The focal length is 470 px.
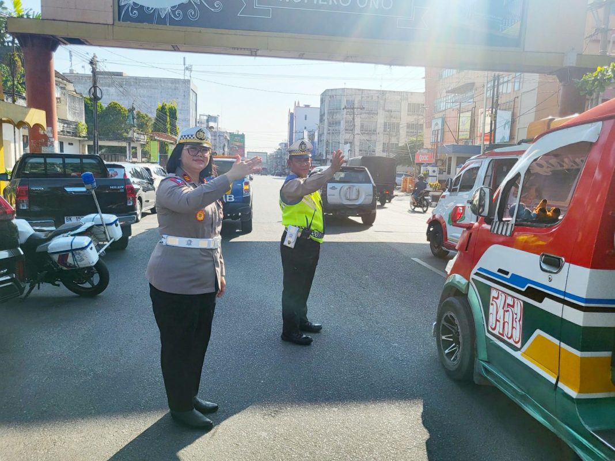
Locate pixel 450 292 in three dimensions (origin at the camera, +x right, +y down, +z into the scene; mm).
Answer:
(1241, 539, 4059)

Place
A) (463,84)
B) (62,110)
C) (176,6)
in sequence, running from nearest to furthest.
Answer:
1. (176,6)
2. (62,110)
3. (463,84)

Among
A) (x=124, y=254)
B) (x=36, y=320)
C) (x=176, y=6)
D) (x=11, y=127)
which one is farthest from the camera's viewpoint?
(x=11, y=127)

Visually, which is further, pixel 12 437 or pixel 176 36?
pixel 176 36

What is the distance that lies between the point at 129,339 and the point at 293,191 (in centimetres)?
228

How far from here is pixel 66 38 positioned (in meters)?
13.0

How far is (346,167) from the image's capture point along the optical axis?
14250mm

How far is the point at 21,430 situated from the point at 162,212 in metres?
1.74

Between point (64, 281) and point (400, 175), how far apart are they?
52.5m

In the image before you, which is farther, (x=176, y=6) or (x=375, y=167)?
(x=375, y=167)

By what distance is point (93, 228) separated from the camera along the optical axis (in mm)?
6688

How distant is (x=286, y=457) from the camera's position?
9.32ft

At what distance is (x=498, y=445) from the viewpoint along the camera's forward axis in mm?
2994

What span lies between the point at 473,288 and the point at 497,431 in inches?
40.1

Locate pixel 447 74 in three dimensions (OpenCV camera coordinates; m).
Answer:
(15.45, -17.20, 51.56)

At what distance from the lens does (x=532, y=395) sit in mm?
2773

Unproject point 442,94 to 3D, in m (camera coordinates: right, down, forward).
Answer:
(15.57, -15.73, 53.94)

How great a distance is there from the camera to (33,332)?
4918 mm

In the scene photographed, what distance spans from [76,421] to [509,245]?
125 inches

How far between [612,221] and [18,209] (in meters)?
9.17

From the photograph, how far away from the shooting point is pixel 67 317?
5430 millimetres

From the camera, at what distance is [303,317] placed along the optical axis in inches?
196

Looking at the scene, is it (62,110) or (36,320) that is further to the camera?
(62,110)
